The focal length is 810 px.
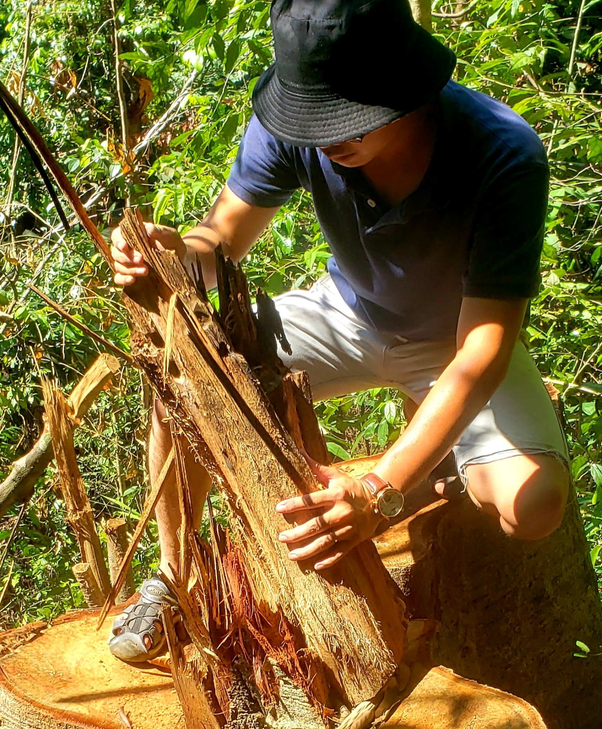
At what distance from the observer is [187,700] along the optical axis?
5.13 feet

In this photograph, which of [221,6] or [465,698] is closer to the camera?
[465,698]

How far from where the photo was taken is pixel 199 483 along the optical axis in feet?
6.21

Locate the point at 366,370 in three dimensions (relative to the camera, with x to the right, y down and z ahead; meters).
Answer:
(0.19, 0.02, 2.30)

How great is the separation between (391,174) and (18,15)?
19.7 ft

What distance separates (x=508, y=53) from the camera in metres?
3.11

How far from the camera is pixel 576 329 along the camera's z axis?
3328 millimetres

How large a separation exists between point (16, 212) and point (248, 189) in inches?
165

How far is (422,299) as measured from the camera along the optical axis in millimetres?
2059

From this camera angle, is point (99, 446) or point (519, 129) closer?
point (519, 129)

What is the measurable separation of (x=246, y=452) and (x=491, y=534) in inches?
30.2

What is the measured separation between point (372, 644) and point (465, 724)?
0.67 ft

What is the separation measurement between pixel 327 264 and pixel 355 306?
1.14 feet

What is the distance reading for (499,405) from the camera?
6.60 ft

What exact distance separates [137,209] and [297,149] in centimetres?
57

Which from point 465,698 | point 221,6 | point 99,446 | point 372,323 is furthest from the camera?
point 99,446

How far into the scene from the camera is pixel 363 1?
1.48 meters

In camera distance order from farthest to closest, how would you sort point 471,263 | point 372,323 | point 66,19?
point 66,19
point 372,323
point 471,263

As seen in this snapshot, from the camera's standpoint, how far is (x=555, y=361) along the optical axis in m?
3.29

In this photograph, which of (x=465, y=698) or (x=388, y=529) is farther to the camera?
(x=388, y=529)

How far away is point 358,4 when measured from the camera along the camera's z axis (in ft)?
4.83

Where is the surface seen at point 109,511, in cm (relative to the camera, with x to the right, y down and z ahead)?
(-101, 78, 424)

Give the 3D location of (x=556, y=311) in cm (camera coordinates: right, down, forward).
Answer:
(103, -21, 328)
